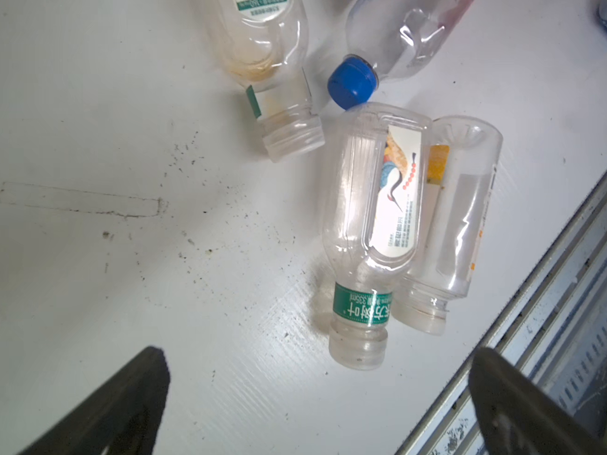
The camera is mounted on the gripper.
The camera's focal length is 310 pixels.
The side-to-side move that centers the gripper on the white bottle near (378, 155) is 0.036m right.
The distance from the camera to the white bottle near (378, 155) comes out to 0.191m.
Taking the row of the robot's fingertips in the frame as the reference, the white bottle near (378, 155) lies above it.
